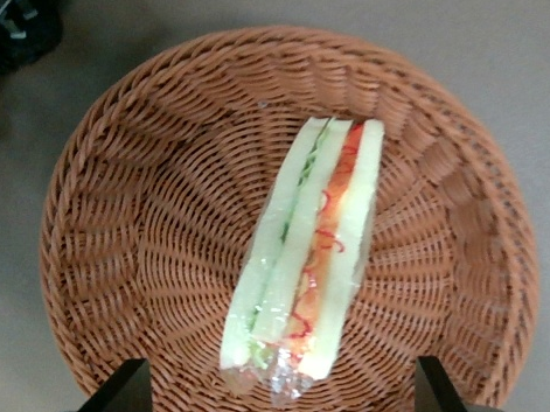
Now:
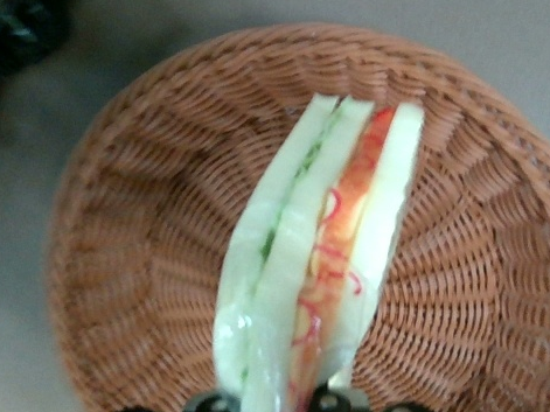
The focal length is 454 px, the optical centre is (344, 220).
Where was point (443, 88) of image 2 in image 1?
[392, 81]
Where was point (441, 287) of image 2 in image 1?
[401, 261]
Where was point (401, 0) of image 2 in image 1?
[360, 5]
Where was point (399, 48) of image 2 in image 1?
[354, 47]
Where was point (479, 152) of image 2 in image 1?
[428, 138]
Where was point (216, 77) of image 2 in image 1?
[196, 74]
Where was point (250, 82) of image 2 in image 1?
[226, 78]
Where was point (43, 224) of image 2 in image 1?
[38, 212]
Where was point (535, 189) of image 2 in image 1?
[474, 169]
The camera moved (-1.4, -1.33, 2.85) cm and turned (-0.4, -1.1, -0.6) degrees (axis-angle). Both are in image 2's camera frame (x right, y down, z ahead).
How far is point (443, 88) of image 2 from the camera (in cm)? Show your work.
Same point in image 1: (392, 81)
Lens distortion: small
Corrected for the turn = (392, 81) rotated by (0.4, 1.1, 0.6) degrees = (402, 78)
Shift in x = 402 - 443 = -41 px
Pixels from centre = 402 - 344 = 58 px
Depth = (focal length * move right - pixels from centre * move ahead) / shift = (454 * (-1.4) - 58 * 2.85) / (-41) = (-635.6 - 165.3) / (-41) = -800.9 / (-41) = 19.5 cm
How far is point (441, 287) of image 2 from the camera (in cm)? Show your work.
Same point in image 1: (401, 261)
Lens distortion: small
Corrected for the turn = (401, 261) rotated by (0.4, 1.1, 0.6) degrees = (409, 259)
Shift in x = 409 - 441 = -32 px
Pixels from centre = 409 - 344 = 65 px
Depth = (focal length * move right - pixels from centre * move ahead) / shift = (454 * (-1.4) - 65 * 2.85) / (-32) = (-635.6 - 185.25) / (-32) = -820.85 / (-32) = 25.7 cm
